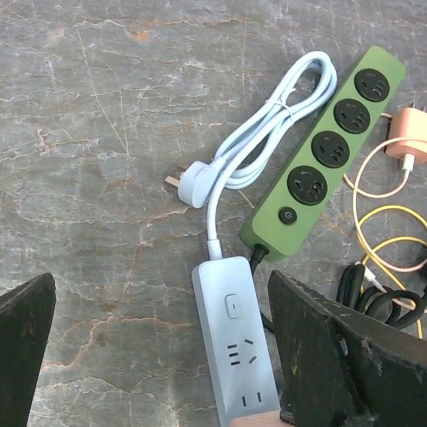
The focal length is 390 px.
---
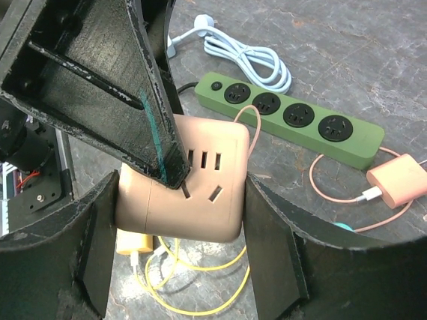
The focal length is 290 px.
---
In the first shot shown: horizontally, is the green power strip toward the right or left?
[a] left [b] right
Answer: b
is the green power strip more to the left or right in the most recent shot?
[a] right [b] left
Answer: a
